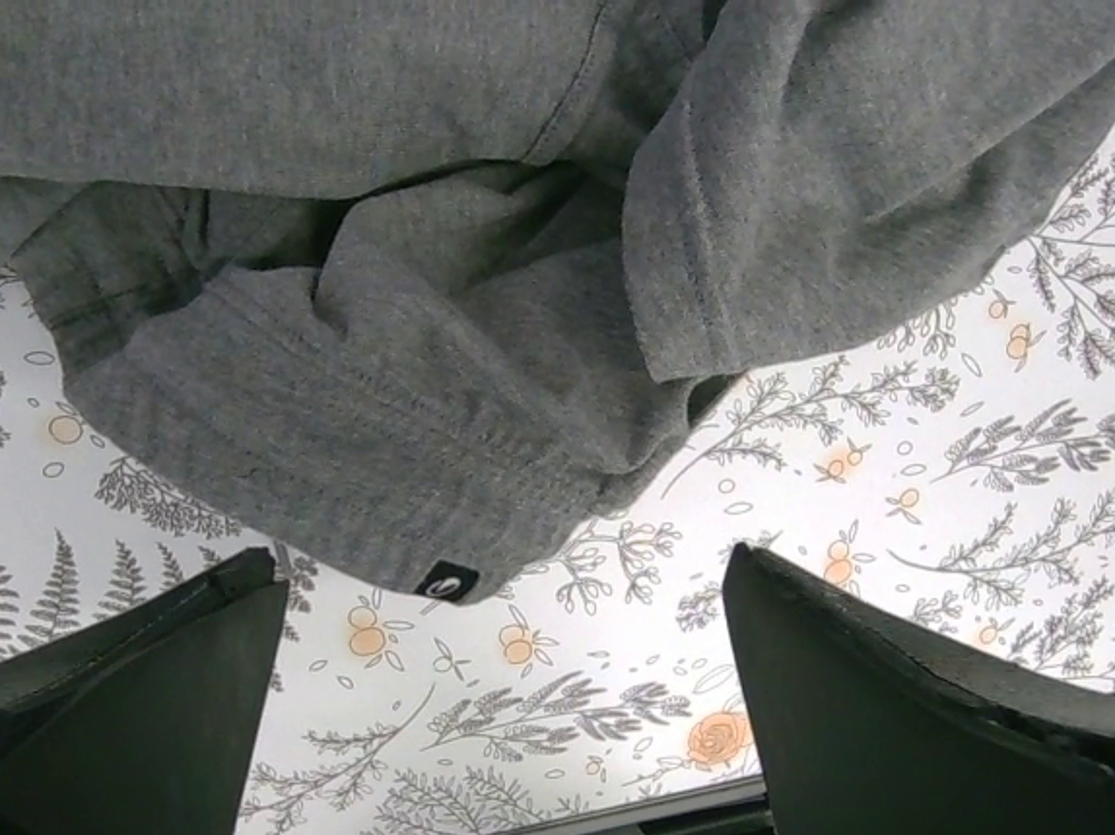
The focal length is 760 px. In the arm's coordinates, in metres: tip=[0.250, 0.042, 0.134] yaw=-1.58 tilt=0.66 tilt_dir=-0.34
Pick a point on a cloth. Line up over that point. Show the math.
Cloth: at (251, 228)
Where the gripper would land: (464, 500)
Gap right in the image ≈ -0.049 m
Gap up in the image ≈ 0.067 m
Image right, in the arm's axes = (cos(yaw), sin(yaw)) = (cos(-1.58), sin(-1.58)) = (-0.009, -1.000)
Image up, in the arm's axes = (-sin(yaw), cos(yaw)) = (1.000, -0.009)
Move = gap right * image right + gap up * image up = -0.049 * (-0.009, -1.000) + 0.067 * (1.000, -0.009) = (0.067, 0.048) m
Goal = tip + move = (0.250, 0.042) + (0.067, 0.048) = (0.317, 0.090) m
Distance to move = sqrt(0.067^2 + 0.048^2) = 0.082 m
Lined up before moving (within 0.02 m)? 0.082 >= 0.02, so no
